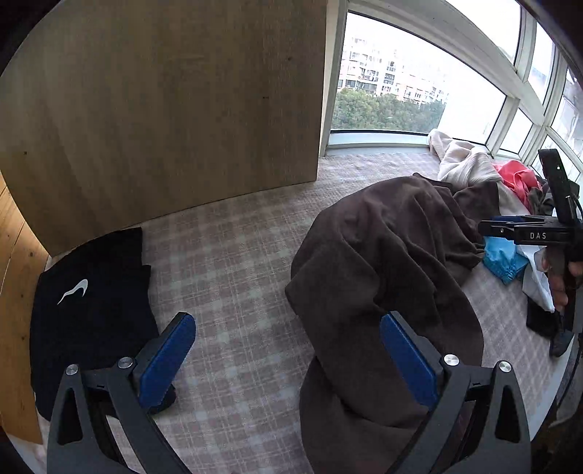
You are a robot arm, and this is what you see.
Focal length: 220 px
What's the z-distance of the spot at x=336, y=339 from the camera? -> Approximately 17.8 cm.
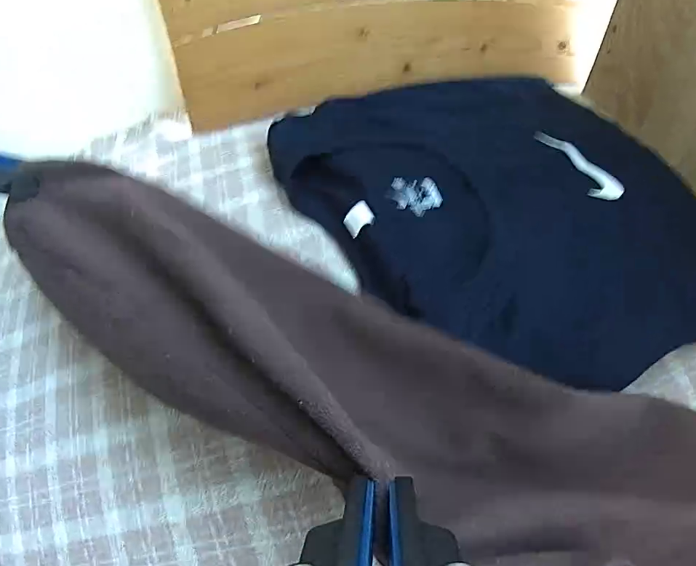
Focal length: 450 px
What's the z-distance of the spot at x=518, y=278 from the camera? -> Approximately 21.1 cm.
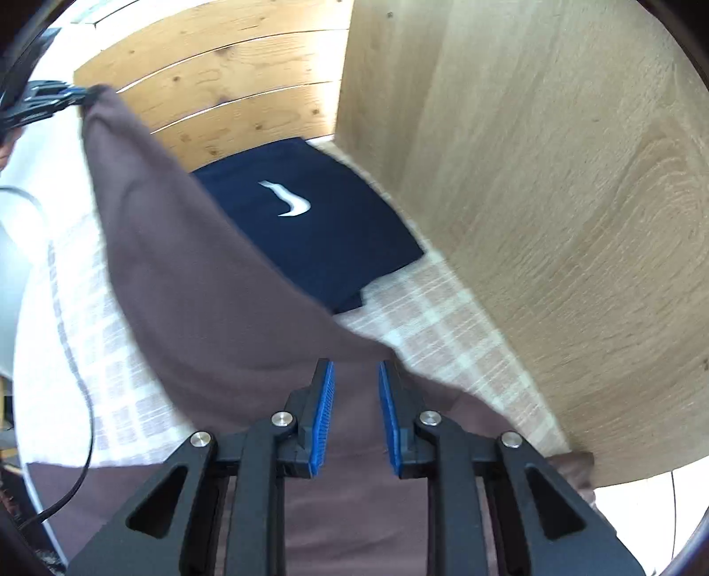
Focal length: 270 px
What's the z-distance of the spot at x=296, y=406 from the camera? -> Approximately 8.4 cm.
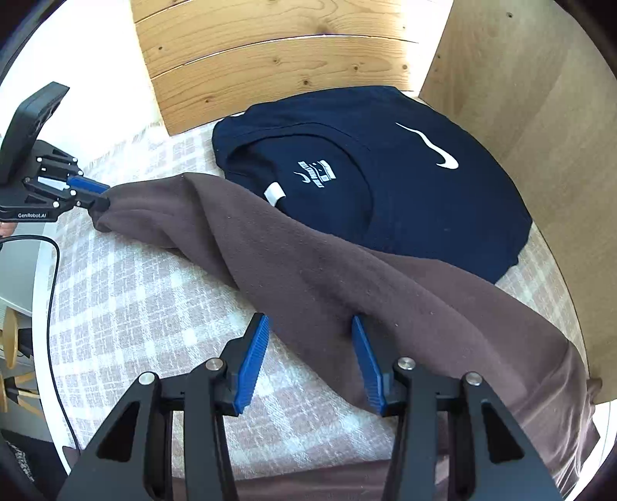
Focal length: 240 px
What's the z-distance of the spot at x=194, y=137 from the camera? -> Approximately 23.5 cm.
